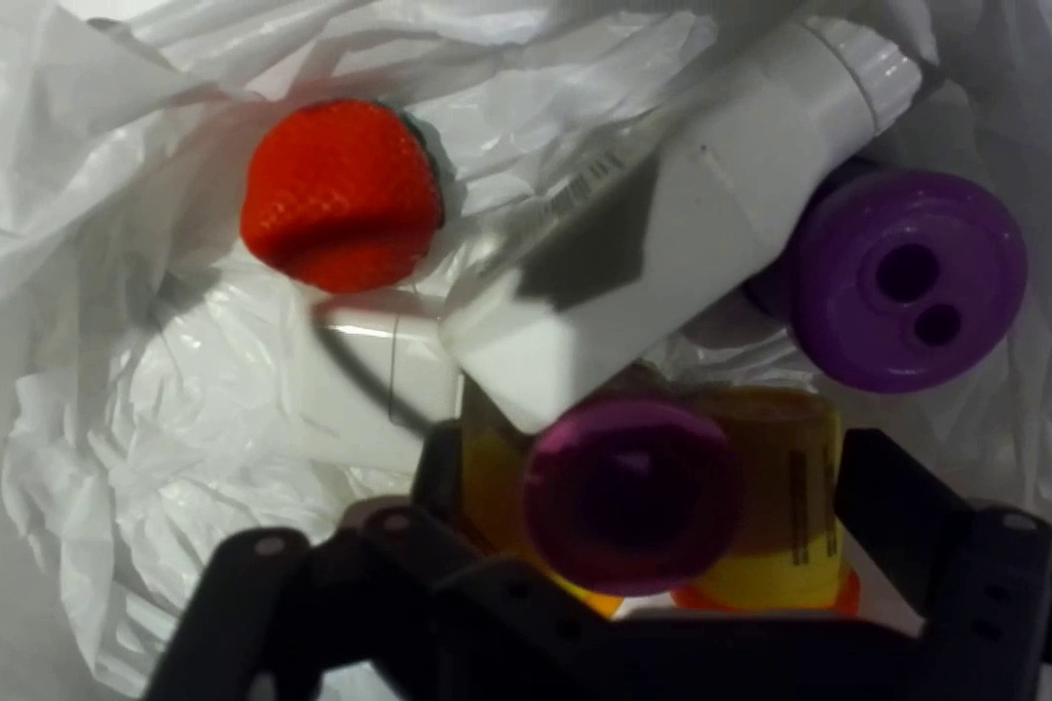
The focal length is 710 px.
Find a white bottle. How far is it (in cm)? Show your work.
Location: (668, 222)
Edge pixels: (464, 369), (899, 51)
Apparent size = √((899 − 464)² + (369 − 51)²) = 539 px
Physical size ≈ 10.6 cm
Distance = focal length × physical size / apparent size = 710 × 10.6 / 539 = 14.0 cm
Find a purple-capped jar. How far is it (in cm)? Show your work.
Location: (893, 283)
Edge pixels: (807, 207), (993, 348)
Apparent size = √((993 − 807)² + (348 − 207)²) = 233 px
Physical size ≈ 4.5 cm
Distance = focal length × physical size / apparent size = 710 × 4.5 / 233 = 13.7 cm
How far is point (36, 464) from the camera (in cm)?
20.5
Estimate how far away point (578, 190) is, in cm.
15.3
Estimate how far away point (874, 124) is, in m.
0.145
